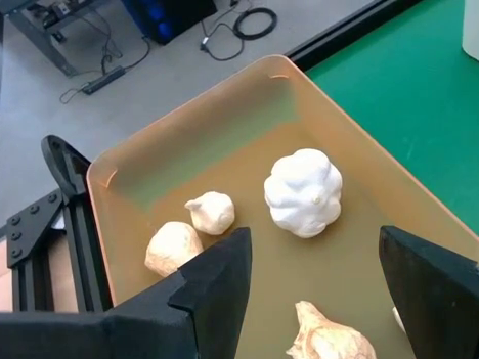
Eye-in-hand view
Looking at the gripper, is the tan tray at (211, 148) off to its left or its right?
left
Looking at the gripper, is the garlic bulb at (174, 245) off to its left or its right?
left
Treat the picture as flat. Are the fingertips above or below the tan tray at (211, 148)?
below
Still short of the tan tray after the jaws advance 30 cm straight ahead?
no
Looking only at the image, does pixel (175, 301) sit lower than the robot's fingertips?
yes
